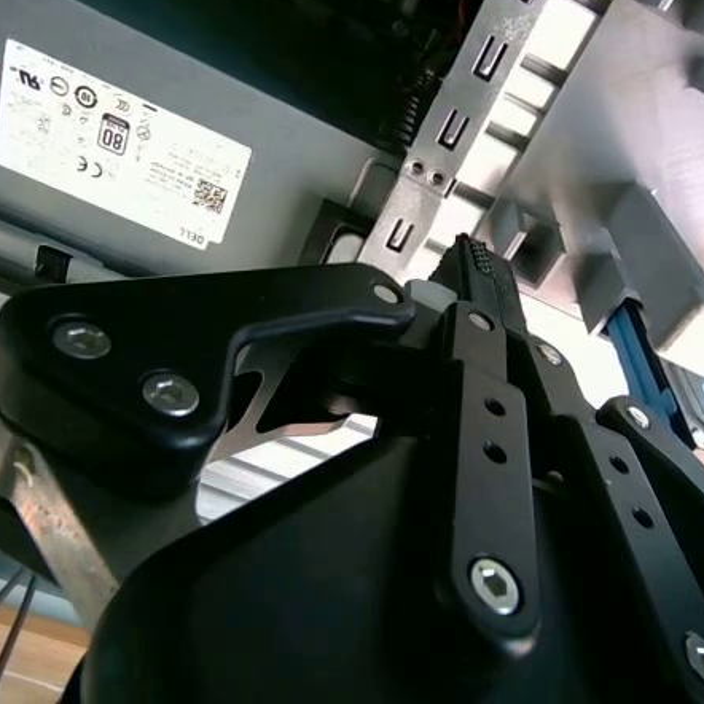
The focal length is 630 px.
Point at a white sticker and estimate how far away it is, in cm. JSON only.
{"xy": [74, 131], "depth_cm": 20.0}
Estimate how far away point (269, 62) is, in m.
0.218
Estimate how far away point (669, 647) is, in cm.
6.4
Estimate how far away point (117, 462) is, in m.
0.070
